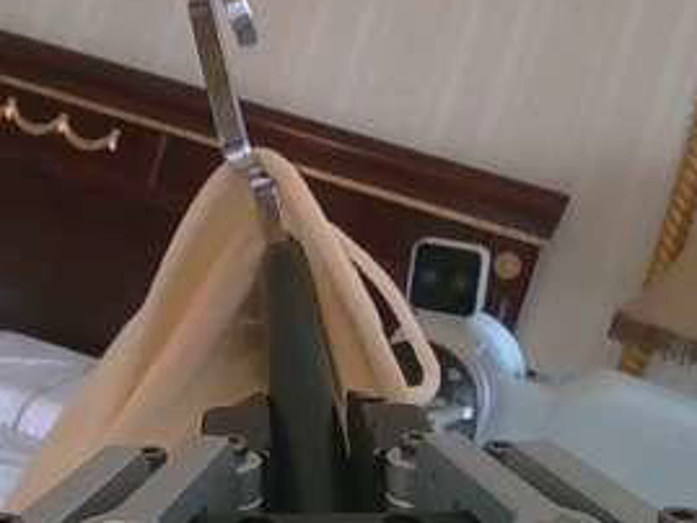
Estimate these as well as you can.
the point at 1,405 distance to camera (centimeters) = 142
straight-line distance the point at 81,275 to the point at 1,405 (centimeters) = 51
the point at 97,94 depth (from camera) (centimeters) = 188
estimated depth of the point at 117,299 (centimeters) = 188
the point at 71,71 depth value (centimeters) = 189
